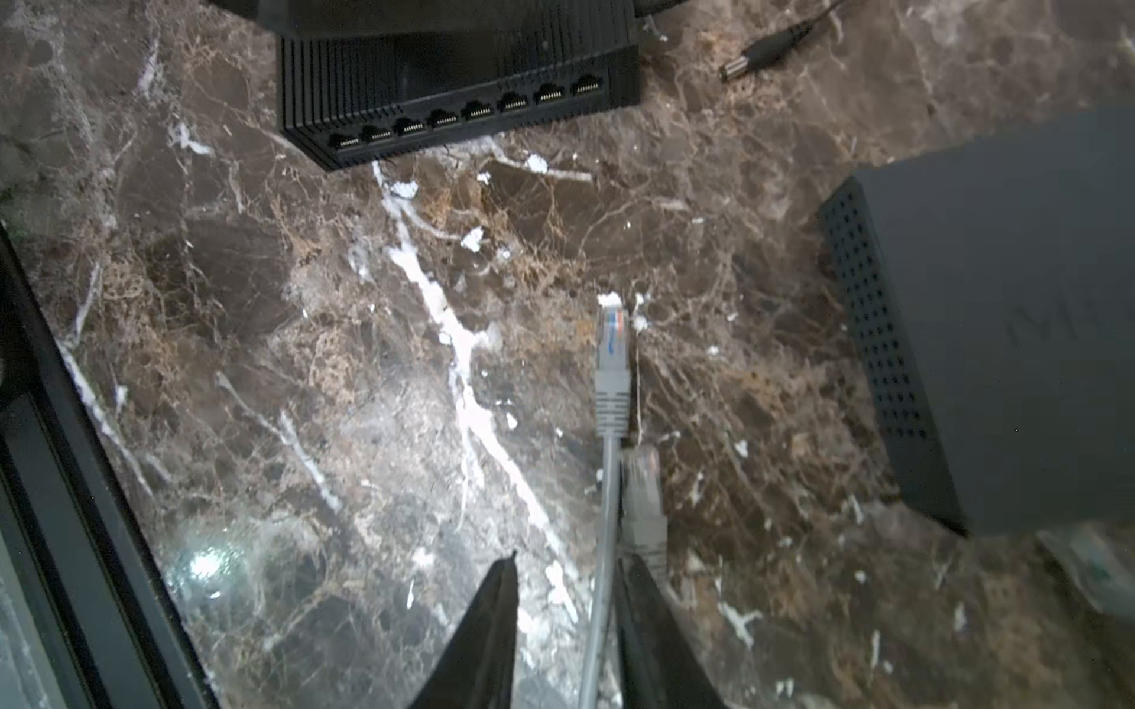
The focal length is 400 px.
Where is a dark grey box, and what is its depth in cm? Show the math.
Pixel: (983, 237)
Opposite edges: (975, 142), (1018, 530)
Size in pixels = sqrt((1018 - 975)^2 + (530 - 142)^2) = 390 px
Physical size ≈ 10.2 cm
Distance = focal length * physical size / size in pixels = 400 * 10.2 / 390 = 10.5 cm
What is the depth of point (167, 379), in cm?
18.2
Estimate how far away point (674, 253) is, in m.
0.152
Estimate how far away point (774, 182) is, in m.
0.149
